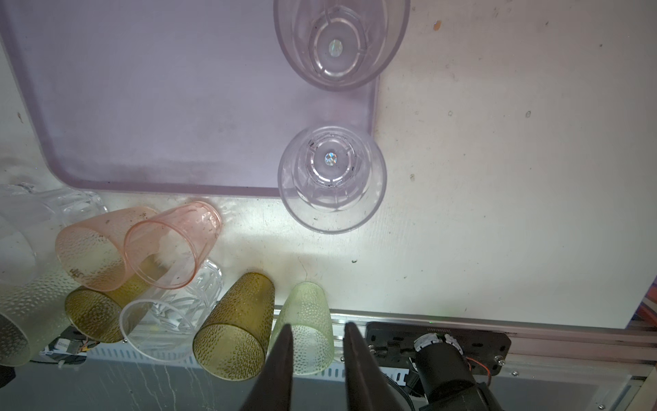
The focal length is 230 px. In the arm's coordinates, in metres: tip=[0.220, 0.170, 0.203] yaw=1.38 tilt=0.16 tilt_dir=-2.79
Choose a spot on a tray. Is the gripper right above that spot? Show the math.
Tray: at (169, 101)
Going straight down, the gripper lands at: (323, 226)
Gap right in the picture ≈ -0.171 m
Gap up in the picture ≈ 0.097 m
Picture right, in the arm's axes = (cos(yaw), sin(yaw)) = (cos(1.38), sin(1.38)) = (0.190, 0.982)
Picture up, in the arm's axes = (-sin(yaw), cos(yaw)) = (-0.982, 0.190)
Move = gap right × picture right + gap up × picture up = -0.171 × (0.190, 0.982) + 0.097 × (-0.982, 0.190) = (-0.128, -0.149) m
New position = tip + move = (0.220, 0.170) + (-0.128, -0.149) = (0.092, 0.021) m
Distance to move = √((-0.128)² + (-0.149)²) = 0.196 m
Lined up (within 0.02 m)? 0.196 ≥ 0.02, so no
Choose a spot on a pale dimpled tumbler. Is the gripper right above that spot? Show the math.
Pale dimpled tumbler: at (304, 311)
Going straight down, the gripper lands at: (323, 226)
Gap right in the picture ≈ -0.021 m
Gap up in the picture ≈ -0.111 m
Picture right, in the arm's axes = (cos(yaw), sin(yaw)) = (cos(1.38), sin(1.38)) = (0.190, 0.982)
Picture up, in the arm's axes = (-sin(yaw), cos(yaw)) = (-0.982, 0.190)
Move = gap right × picture right + gap up × picture up = -0.021 × (0.190, 0.982) + (-0.111) × (-0.982, 0.190) = (0.105, -0.042) m
New position = tip + move = (0.220, 0.170) + (0.105, -0.042) = (0.325, 0.128) m
Distance to move = √(0.105² + (-0.042)²) = 0.113 m
Lined up (within 0.02 m)? 0.113 ≥ 0.02, so no
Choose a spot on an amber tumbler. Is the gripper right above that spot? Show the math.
Amber tumbler: at (231, 340)
Going straight down, the gripper lands at: (323, 226)
Gap right in the picture ≈ -0.113 m
Gap up in the picture ≈ -0.161 m
Picture right, in the arm's axes = (cos(yaw), sin(yaw)) = (cos(1.38), sin(1.38)) = (0.190, 0.982)
Picture up, in the arm's axes = (-sin(yaw), cos(yaw)) = (-0.982, 0.190)
Move = gap right × picture right + gap up × picture up = -0.113 × (0.190, 0.982) + (-0.161) × (-0.982, 0.190) = (0.137, -0.142) m
New position = tip + move = (0.220, 0.170) + (0.137, -0.142) = (0.357, 0.028) m
Distance to move = √(0.137² + (-0.142)²) = 0.197 m
Lined up (within 0.02 m)? 0.197 ≥ 0.02, so no
